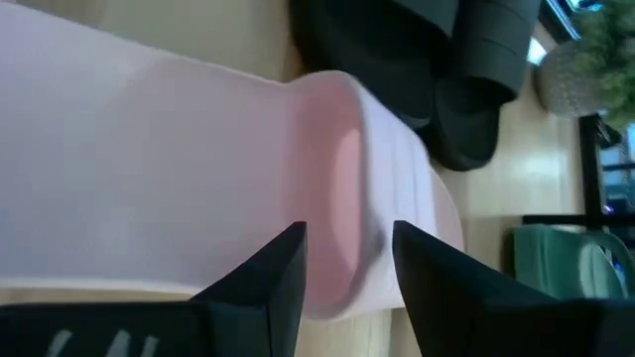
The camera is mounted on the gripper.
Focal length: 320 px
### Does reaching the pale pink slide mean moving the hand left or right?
From what I can see, left.

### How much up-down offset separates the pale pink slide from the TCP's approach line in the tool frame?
1 inch up.

